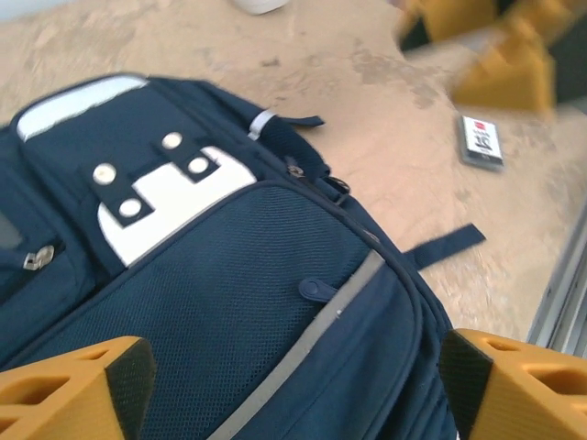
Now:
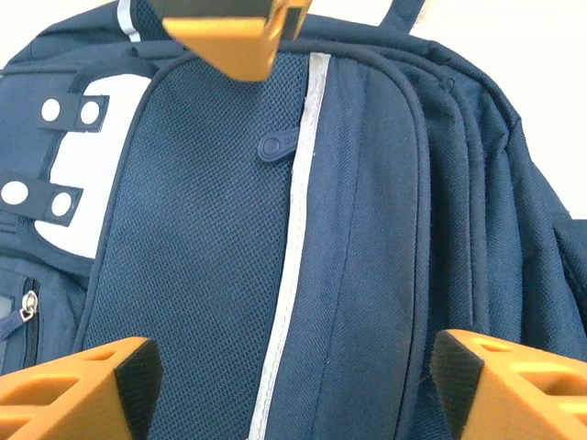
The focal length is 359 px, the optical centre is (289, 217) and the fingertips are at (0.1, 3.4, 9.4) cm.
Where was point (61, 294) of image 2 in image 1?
[80, 271]
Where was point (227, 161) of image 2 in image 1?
[273, 274]
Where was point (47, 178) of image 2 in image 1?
[132, 181]
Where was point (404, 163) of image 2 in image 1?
[390, 366]
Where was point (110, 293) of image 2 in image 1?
[122, 302]
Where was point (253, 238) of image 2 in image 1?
[256, 340]
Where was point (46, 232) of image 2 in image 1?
[103, 218]
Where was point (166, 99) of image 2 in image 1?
[260, 201]
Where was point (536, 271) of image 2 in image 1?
out of view
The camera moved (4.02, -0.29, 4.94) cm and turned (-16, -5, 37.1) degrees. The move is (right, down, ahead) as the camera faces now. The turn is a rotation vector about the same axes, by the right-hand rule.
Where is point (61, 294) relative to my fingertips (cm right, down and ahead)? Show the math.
Same point in image 1: (80, 271)
Lens distortion: small
Without the rotation = (80, 271) rotated by (16, 5, -37.1) degrees = (164, 273)
Shift in x = 164 − 61 = 103 px
Pixels from centre = 164 − 289 = -125 px
Depth = (focal length × move right − pixels from centre × move ahead) / shift = (359 × 4.02 − (-125) × 4.94) / 103 = (1443.18 − (-617.5)) / 103 = 2060.68 / 103 = 20.0 cm
Right of the camera ≈ -12.9 cm
Down from the camera ≈ 4.4 cm
From the fingertips = (right, down, depth) − fingertips = (-12.9, 4.4, 20.0) − (0.1, 3.4, 9.4) = (-13.0, 1.0, 10.6) cm
Between the fingers? no
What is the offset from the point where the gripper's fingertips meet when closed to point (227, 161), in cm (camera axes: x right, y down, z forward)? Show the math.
Same point in image 1: (273, 274)
Lens distortion: small
Without the rotation = (273, 274) rotated by (16, 5, -37.1) degrees = (308, 168)
Shift in x = 308 − 227 = 81 px
Pixels from centre = 308 − 289 = 19 px
Depth = (focal length × move right − pixels from centre × move ahead) / shift = (359 × 4.02 − 19 × 4.94) / 81 = (1443.18 − 93.86) / 81 = 1349.32 / 81 = 16.7 cm
Right of the camera = (x − centre x) × depth / focal length = (227 − 289) × 16.7 / 359 = -2.9 cm
Down from the camera = (y − centre y) × depth / focal length = (161 − 217) × 16.7 / 359 = -2.6 cm
From the fingertips = (right, down, depth) − fingertips = (-2.9, -2.6, 16.7) − (0.1, 3.4, 9.4) = (-3.0, -6.0, 7.3) cm
Between the fingers? no
